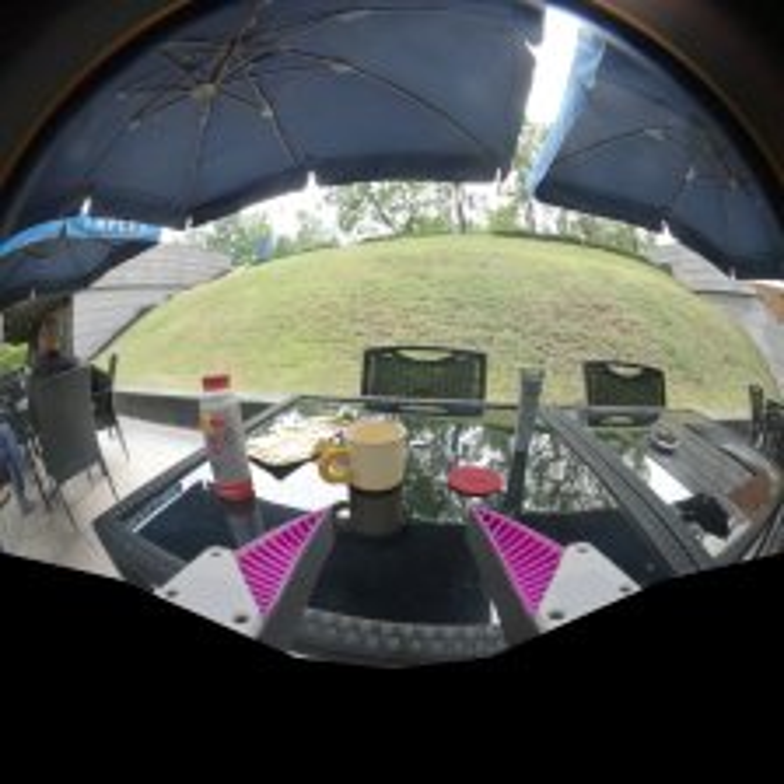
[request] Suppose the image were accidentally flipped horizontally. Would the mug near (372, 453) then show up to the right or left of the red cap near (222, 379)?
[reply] left
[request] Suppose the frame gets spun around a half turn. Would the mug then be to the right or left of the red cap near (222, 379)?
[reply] left
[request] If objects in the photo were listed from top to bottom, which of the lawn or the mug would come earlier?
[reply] the lawn
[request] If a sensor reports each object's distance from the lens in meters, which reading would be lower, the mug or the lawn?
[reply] the mug
